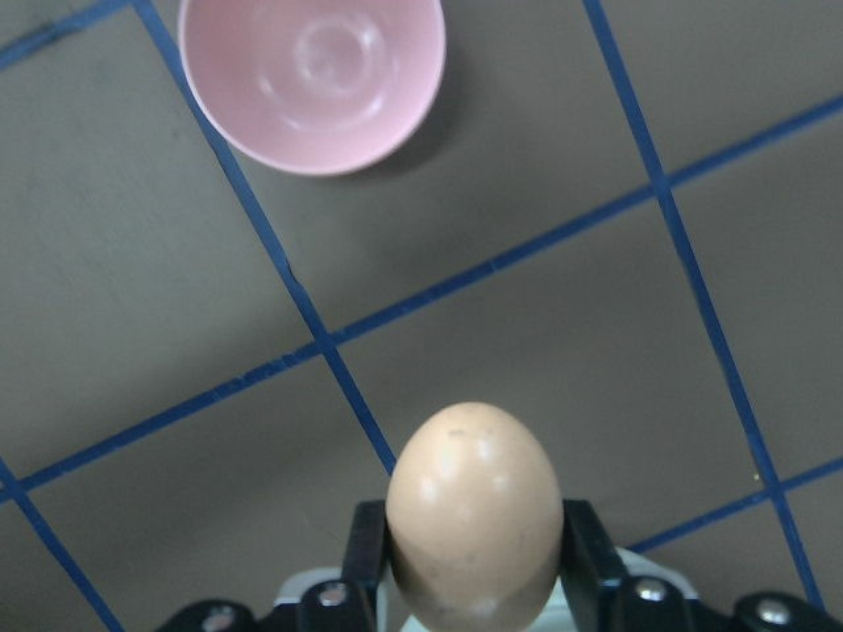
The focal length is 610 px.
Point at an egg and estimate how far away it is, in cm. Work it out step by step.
Location: (472, 497)
Edge pixels: (387, 517), (561, 517)
Size in the image = 561 - 387 = 174 px
True size ≈ 4.0 cm
Distance from the camera = focal length * true size / size in the image = 610 * 4.0 / 174 = 14.0 cm
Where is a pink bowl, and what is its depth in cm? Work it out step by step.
Location: (314, 86)
Edge pixels: (191, 87), (437, 87)
Size in the image = 437 - 191 = 246 px
True size ≈ 13.1 cm
Distance from the camera = focal length * true size / size in the image = 610 * 13.1 / 246 = 32.5 cm
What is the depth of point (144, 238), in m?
0.382
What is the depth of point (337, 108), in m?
0.362
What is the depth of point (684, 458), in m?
0.424
